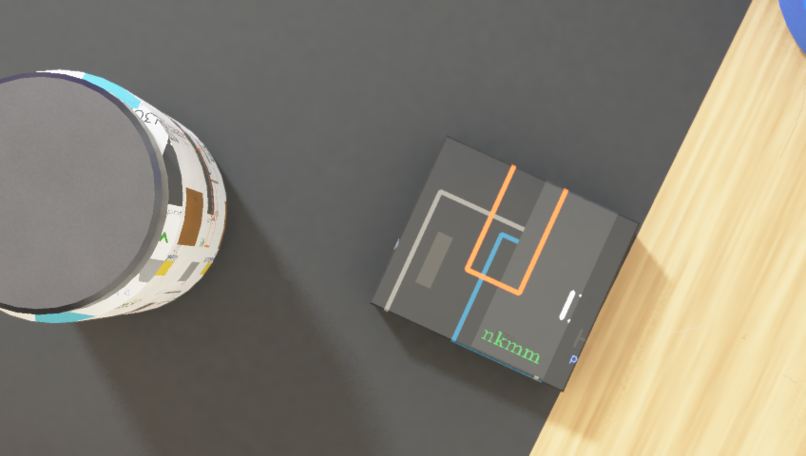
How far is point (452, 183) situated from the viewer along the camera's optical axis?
502 millimetres

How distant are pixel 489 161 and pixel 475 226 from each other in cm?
2.7

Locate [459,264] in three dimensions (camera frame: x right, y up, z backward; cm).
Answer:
(2.3, -1.5, -50.1)

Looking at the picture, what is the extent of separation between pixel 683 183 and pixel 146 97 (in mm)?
235

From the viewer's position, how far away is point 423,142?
53.1cm

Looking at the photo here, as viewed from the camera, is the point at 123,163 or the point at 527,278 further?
the point at 527,278

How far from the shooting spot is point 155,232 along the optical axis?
0.41m

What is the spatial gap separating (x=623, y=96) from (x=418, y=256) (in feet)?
0.38

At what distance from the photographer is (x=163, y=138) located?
42.6 cm

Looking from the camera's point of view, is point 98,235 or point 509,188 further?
point 509,188

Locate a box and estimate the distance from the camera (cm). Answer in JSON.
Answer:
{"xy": [505, 263], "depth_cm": 50.1}

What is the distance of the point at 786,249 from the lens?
528 millimetres

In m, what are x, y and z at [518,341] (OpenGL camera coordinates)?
(0.047, -0.046, -0.499)

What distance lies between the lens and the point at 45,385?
53.0 centimetres

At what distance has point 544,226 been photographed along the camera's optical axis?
501mm

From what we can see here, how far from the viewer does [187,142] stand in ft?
1.54

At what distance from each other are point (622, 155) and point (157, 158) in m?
0.21
